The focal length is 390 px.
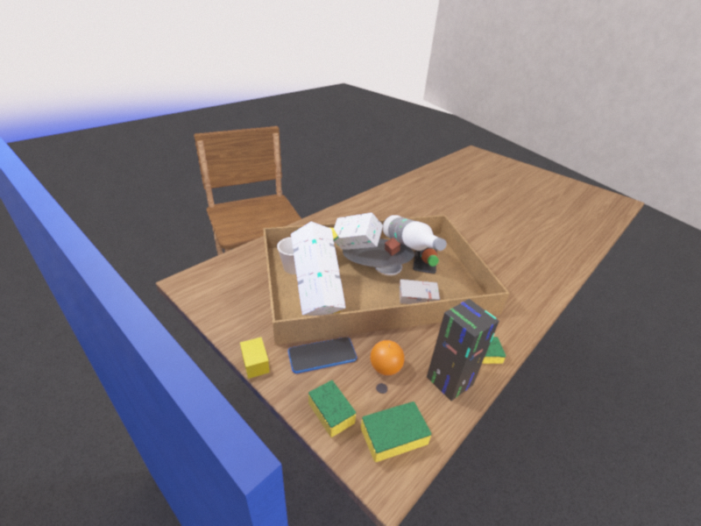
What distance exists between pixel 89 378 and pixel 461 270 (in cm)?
168.1

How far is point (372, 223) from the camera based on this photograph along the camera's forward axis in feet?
3.583

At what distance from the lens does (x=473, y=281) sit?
1.141 m

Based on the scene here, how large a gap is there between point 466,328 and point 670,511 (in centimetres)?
144.4

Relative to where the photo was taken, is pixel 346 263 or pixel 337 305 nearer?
pixel 337 305

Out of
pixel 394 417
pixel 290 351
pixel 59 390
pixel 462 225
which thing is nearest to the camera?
pixel 394 417

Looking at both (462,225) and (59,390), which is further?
(59,390)

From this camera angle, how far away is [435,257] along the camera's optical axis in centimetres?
112.5

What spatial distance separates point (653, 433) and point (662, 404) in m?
0.198

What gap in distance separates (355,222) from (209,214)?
120.1 centimetres

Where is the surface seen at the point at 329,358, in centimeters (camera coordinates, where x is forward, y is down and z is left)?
(88.0, 21.8, 4.7)

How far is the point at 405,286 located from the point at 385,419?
411 mm

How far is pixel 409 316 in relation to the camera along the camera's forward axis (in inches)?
37.84

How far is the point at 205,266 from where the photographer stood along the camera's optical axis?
1.131 m

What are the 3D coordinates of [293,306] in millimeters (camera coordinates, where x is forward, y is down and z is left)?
(1017, 114, 151)

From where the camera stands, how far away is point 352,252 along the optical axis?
1.185m

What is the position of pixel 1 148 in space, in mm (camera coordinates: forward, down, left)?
(456, -135, 411)

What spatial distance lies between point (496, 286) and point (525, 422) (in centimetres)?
97.2

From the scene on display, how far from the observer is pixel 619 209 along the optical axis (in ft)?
5.176

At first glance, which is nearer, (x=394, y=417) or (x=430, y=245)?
(x=394, y=417)

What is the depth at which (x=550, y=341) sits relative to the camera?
207.4 centimetres

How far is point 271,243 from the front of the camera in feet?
3.967

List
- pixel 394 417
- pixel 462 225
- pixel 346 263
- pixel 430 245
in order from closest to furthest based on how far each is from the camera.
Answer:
pixel 394 417 → pixel 430 245 → pixel 346 263 → pixel 462 225
